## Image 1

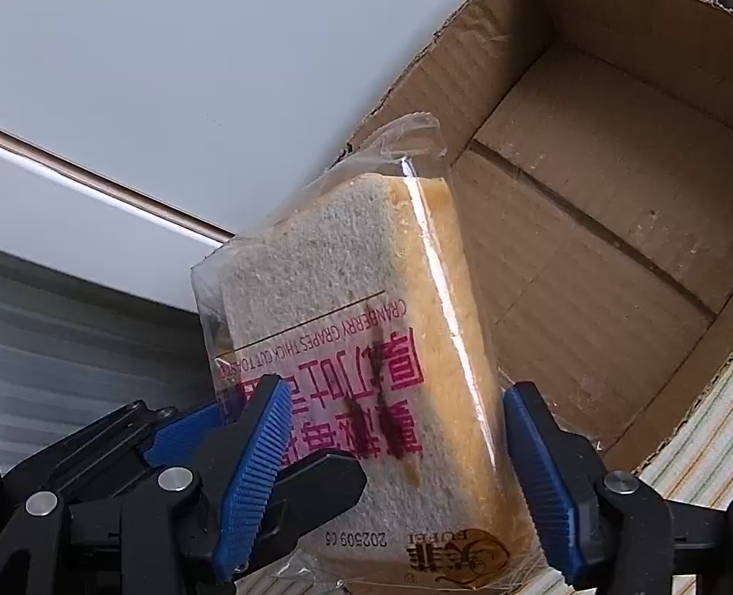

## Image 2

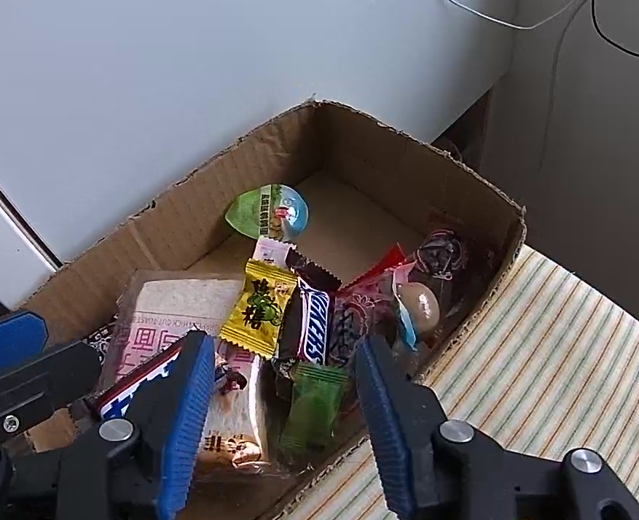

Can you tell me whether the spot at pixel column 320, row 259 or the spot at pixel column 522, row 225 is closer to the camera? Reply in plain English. In the depth comparison of the spot at pixel column 320, row 259 and the spot at pixel column 522, row 225, the closer one is the spot at pixel column 522, row 225.
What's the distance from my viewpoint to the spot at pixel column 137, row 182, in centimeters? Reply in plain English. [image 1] As far as I can tell, the spot at pixel column 137, row 182 is 18 cm from the camera.
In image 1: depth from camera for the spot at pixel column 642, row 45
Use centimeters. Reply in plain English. The distance from the camera to the spot at pixel column 642, row 45 is 17 cm.
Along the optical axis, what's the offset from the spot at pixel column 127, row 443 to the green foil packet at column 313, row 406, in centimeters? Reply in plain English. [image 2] Seen from the camera, the green foil packet at column 313, row 406 lies further off than the spot at pixel column 127, row 443 by about 13 cm.
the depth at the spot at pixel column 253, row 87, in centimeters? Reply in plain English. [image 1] The camera sees the spot at pixel column 253, row 87 at a depth of 18 cm.
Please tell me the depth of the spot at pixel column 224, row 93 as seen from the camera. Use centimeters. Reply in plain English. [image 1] The camera sees the spot at pixel column 224, row 93 at a depth of 18 cm.
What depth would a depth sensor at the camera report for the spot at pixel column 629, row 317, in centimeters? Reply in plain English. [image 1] The z-distance from the camera to the spot at pixel column 629, row 317 is 19 cm.
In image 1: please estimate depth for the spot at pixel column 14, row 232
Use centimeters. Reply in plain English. Along the camera's viewing axis, the spot at pixel column 14, row 232 is 15 cm out.
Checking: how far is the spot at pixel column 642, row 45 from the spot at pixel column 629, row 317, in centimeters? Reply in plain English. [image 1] In the real scene, the spot at pixel column 642, row 45 and the spot at pixel column 629, row 317 are separated by 13 cm, point to point.
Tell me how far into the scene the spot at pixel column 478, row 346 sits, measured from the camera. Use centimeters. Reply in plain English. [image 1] The range from the camera to the spot at pixel column 478, row 346 is 12 cm.
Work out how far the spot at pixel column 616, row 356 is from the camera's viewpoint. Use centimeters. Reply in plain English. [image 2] From where the picture was taken, the spot at pixel column 616, row 356 is about 22 cm away.
